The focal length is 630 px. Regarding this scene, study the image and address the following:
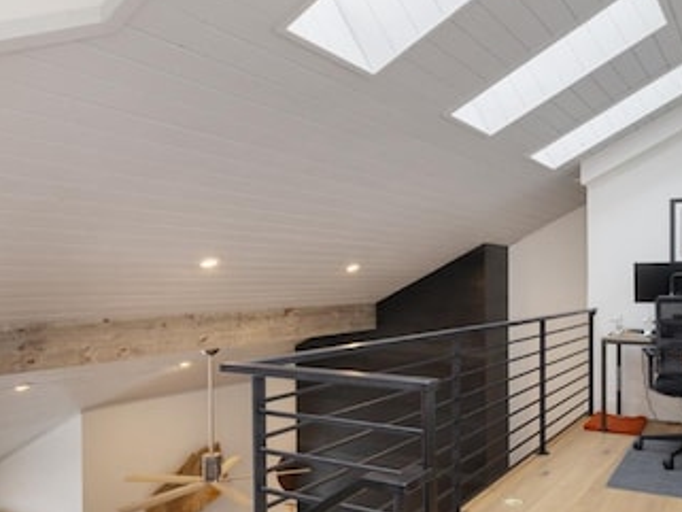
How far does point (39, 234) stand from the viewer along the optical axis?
119 inches

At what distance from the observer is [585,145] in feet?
15.4

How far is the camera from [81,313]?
3938mm

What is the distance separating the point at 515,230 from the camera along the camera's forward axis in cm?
608

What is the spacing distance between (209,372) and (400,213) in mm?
2618

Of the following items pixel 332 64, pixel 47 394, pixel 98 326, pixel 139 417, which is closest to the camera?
pixel 332 64

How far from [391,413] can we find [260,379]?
4804 mm

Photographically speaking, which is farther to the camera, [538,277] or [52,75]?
[538,277]

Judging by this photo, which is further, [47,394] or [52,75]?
[47,394]

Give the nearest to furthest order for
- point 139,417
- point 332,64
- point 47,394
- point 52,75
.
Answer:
1. point 52,75
2. point 332,64
3. point 47,394
4. point 139,417

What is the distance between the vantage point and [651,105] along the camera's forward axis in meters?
4.38

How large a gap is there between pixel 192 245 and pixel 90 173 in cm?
99

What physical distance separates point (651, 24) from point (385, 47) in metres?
1.63

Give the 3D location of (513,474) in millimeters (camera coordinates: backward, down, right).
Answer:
(-3425, 1248, 985)

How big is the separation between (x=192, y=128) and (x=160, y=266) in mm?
1259

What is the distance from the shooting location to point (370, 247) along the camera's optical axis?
16.1 feet

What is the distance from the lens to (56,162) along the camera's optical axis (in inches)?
103

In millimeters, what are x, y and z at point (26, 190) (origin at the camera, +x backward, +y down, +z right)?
(-2711, -253, -1230)

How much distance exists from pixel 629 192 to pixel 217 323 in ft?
11.0

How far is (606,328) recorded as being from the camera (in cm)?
478

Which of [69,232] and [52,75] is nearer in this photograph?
[52,75]

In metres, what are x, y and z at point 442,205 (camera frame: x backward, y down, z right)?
(-4.65, -0.37, 0.78)

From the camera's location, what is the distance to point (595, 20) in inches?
135
